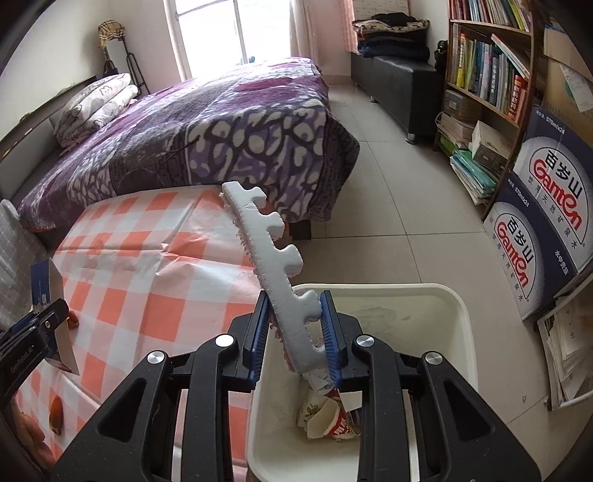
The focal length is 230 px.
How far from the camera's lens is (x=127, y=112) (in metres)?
1.080

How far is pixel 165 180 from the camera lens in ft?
1.409

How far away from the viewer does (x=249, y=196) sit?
140mm

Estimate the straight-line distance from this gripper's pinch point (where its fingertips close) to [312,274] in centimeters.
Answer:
42.7

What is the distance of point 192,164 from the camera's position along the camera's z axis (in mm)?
408

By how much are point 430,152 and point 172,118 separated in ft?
3.428

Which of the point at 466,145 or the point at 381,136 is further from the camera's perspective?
the point at 381,136

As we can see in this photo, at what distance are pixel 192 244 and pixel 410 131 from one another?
1029mm

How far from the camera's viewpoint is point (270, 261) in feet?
0.382

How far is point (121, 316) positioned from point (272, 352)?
0.214m

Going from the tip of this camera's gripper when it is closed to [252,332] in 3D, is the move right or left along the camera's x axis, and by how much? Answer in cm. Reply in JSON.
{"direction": "left", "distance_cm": 1.8}

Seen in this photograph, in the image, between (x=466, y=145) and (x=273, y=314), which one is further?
(x=466, y=145)

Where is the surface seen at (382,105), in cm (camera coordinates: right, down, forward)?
(52.5, -84.0, 114.8)

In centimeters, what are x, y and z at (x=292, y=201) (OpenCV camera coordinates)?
(-0.7, -7.4, 40.5)

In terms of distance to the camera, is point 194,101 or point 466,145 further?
point 466,145

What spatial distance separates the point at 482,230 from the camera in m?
0.575

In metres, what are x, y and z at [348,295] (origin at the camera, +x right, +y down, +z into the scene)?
(0.056, 0.058, 0.238)

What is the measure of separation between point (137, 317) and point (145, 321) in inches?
0.70

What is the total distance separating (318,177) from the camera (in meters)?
0.422

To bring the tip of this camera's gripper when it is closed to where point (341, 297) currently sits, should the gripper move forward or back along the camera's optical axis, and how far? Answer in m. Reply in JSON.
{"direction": "forward", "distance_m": 0.111}

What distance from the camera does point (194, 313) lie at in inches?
9.10

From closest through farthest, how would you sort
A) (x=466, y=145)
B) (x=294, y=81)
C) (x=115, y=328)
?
(x=115, y=328) → (x=294, y=81) → (x=466, y=145)

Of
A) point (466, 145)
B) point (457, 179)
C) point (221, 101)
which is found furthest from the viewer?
point (457, 179)

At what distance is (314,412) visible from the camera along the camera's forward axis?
312mm

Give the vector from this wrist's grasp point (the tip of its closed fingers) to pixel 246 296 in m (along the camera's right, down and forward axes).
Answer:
(-0.057, 0.024, 0.114)

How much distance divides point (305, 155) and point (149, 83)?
2.720 meters

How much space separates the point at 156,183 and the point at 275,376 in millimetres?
459
